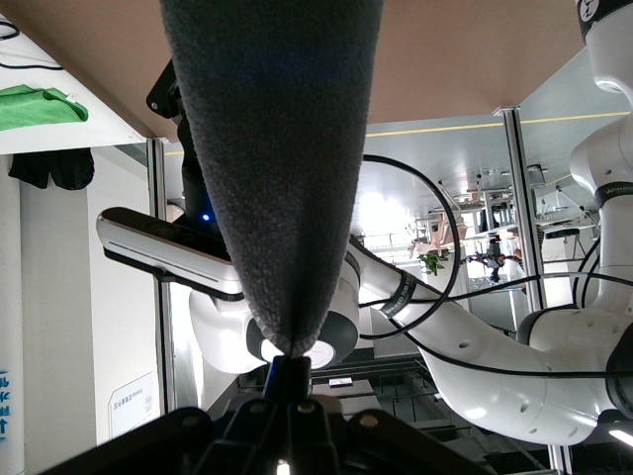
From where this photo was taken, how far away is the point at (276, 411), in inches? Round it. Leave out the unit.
5

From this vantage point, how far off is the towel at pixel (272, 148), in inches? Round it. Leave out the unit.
5

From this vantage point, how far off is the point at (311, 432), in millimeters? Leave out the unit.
105

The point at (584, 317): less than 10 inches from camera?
No.

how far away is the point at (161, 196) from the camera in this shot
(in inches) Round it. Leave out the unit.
47

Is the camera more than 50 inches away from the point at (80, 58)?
No.

